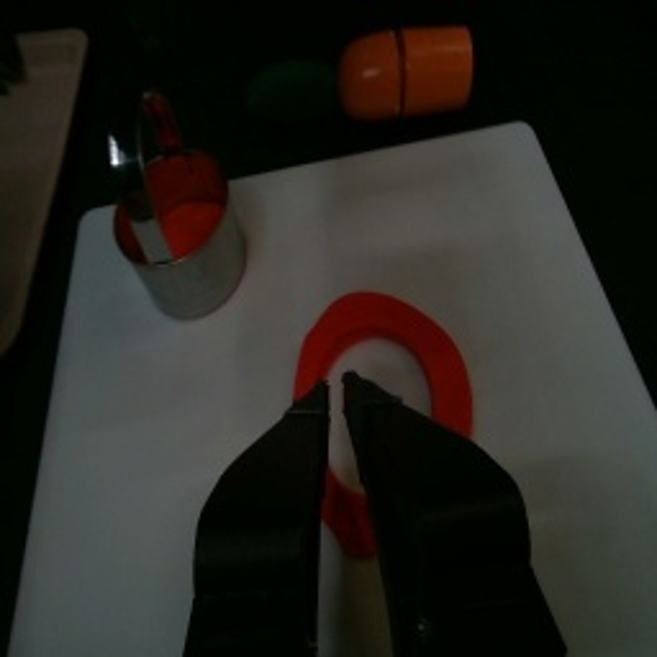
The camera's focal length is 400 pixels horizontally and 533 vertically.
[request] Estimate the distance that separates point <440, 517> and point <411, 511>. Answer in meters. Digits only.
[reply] 0.006
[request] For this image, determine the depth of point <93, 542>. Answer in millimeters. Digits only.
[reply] 170
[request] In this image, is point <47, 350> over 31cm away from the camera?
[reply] Nope.
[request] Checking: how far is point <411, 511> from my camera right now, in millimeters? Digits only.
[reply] 76
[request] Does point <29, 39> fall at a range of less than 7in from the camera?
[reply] Nope.
